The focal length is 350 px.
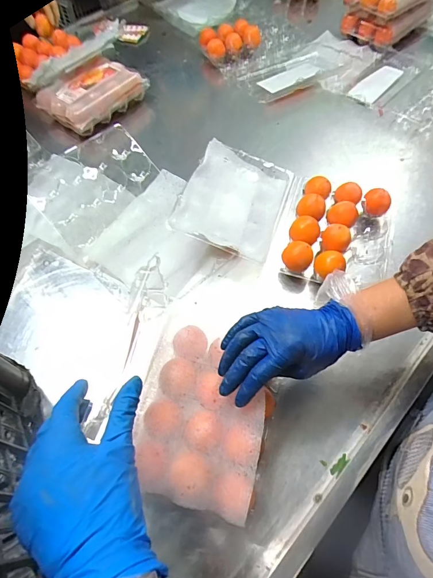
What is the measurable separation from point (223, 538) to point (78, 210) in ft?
1.53

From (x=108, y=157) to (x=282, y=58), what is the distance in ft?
1.57

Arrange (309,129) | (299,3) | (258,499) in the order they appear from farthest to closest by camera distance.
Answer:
(299,3), (309,129), (258,499)

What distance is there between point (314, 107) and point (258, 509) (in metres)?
0.70

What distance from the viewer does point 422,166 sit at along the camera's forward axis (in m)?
0.63

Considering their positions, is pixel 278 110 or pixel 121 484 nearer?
pixel 121 484

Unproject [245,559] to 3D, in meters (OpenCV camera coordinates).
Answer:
(0.029, 0.271, 0.353)

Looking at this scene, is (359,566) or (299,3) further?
(299,3)

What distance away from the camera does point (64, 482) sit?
20.6cm

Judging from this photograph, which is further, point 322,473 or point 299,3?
point 299,3

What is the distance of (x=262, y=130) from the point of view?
0.68 meters

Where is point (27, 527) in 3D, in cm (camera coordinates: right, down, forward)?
(-11.2, 14.1, 20.8)

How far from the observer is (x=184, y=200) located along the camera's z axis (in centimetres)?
50.0

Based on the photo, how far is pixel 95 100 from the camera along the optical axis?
64.0cm

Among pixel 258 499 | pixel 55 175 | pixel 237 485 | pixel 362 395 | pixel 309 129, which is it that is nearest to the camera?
pixel 237 485

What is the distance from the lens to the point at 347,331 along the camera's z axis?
1.148 feet

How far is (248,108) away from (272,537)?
27.38 inches

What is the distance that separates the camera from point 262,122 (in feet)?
2.27

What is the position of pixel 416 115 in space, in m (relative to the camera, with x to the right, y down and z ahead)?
(0.380, -0.329, 0.667)

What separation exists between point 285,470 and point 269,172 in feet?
1.44

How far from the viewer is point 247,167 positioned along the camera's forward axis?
1.866 feet

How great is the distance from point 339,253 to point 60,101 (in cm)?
54.9

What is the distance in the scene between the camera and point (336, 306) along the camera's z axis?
14.30 inches
